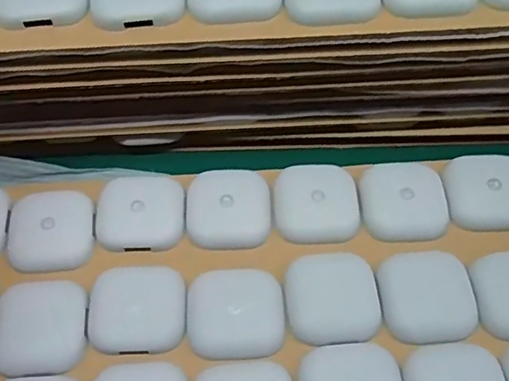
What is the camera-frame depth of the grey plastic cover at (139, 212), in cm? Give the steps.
Opposite edges: (96, 212), (184, 212)
Actual size across the line of sight ≈ 6.8 cm
Size in the image = 184 - 96 = 88 px
Focal length ≈ 540 px
Depth = focal length × actual size / size in the image = 540 × 6.8 / 88 = 41.7 cm
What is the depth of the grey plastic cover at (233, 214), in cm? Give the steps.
Opposite edges: (186, 210), (271, 210)
Actual size across the line of sight ≈ 6.5 cm
Size in the image = 271 - 186 = 85 px
Depth = focal length × actual size / size in the image = 540 × 6.5 / 85 = 41.3 cm
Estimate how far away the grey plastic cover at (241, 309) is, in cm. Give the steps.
Opposite edges: (187, 315), (285, 315)
Actual size across the line of sight ≈ 6.7 cm
Size in the image = 285 - 187 = 98 px
Depth = focal length × actual size / size in the image = 540 × 6.7 / 98 = 36.9 cm
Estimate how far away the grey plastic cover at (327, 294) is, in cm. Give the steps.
Opposite edges: (285, 299), (379, 299)
Actual size across the line of sight ≈ 6.6 cm
Size in the image = 379 - 285 = 94 px
Depth = focal length × actual size / size in the image = 540 × 6.6 / 94 = 37.9 cm
